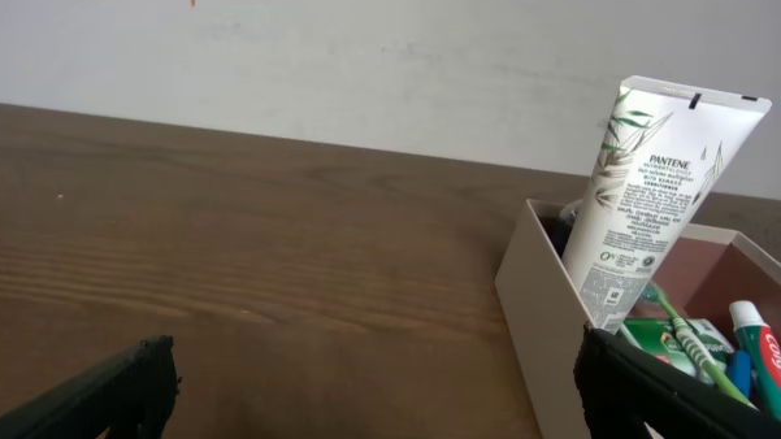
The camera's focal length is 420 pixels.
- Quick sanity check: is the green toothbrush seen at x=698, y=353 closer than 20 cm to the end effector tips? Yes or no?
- no
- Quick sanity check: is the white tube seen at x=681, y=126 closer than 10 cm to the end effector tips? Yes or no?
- no
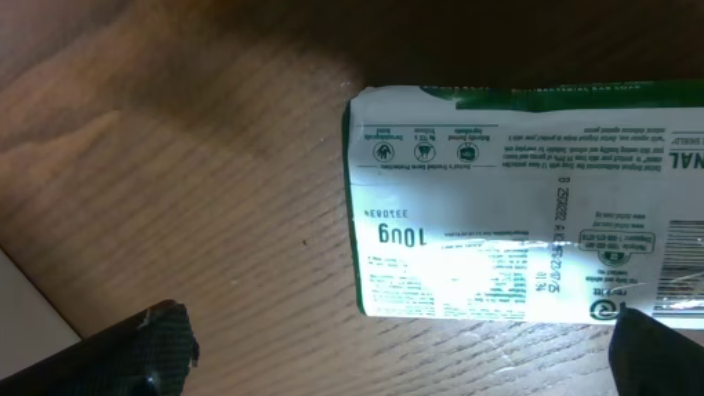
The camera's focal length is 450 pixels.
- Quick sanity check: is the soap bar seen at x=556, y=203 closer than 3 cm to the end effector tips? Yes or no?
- no
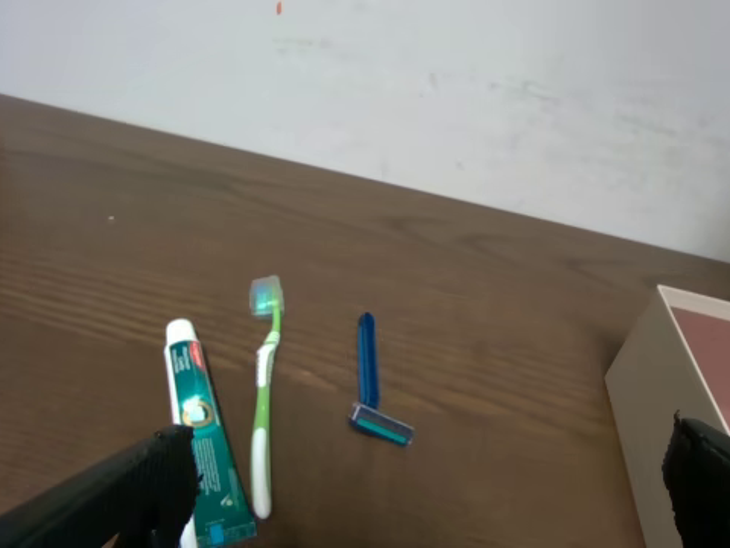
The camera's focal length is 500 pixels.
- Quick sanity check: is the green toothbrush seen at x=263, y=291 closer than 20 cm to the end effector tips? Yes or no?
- no
